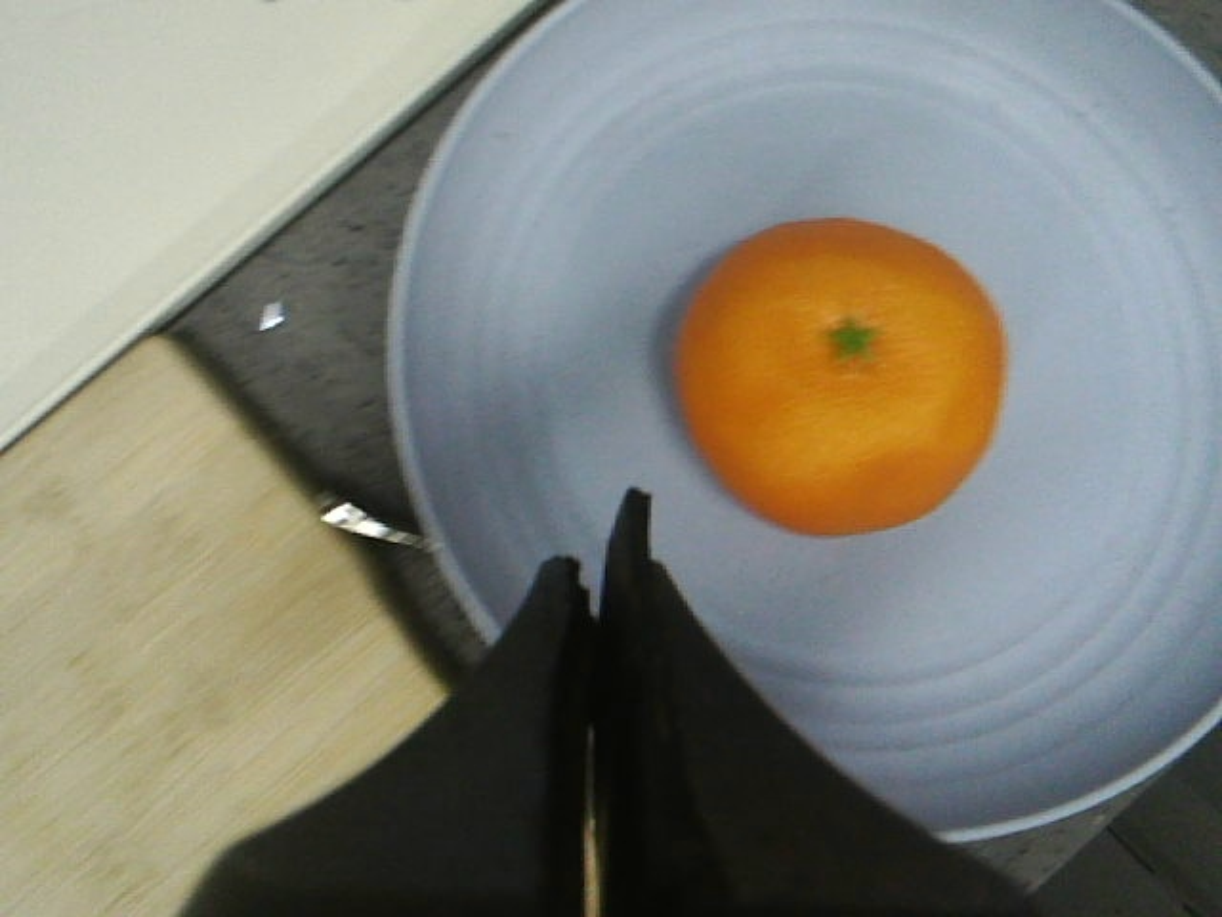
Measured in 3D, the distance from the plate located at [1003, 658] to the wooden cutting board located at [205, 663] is 19.6 cm.
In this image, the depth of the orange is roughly 19.2 cm.
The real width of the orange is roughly 6.8 cm.
